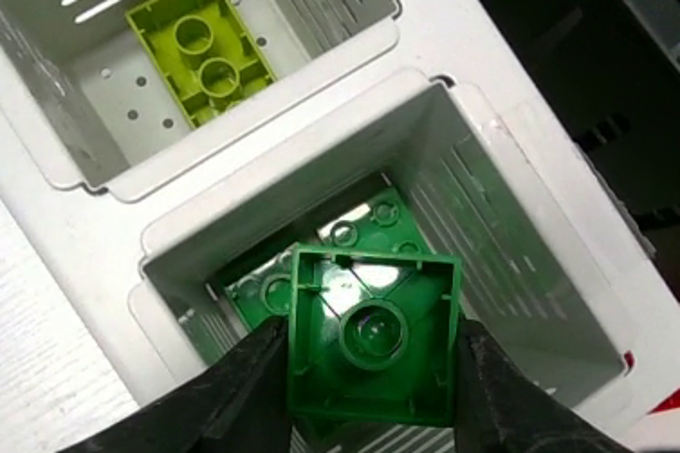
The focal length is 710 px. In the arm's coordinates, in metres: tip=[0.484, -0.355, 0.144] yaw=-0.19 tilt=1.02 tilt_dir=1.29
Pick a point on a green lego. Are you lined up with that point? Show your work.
Green lego: at (374, 316)
Going straight down, the gripper lands at: (374, 335)
Gap right in the image ≈ -0.001 m
Gap up in the image ≈ 0.004 m
Image right, in the arm's axes = (cos(yaw), sin(yaw)) = (cos(-0.19), sin(-0.19)) = (0.982, -0.189)
Image up, in the arm's axes = (-sin(yaw), cos(yaw)) = (0.189, 0.982)
Move = gap right × image right + gap up × image up = -0.001 × (0.982, -0.189) + 0.004 × (0.189, 0.982) = (0.000, 0.004) m
New position = tip + move = (0.484, -0.355) + (0.000, 0.004) = (0.484, -0.351) m
Distance to move = √(0.000² + 0.004²) = 0.004 m
Lined up (within 0.02 m)? 0.004 < 0.02, so yes
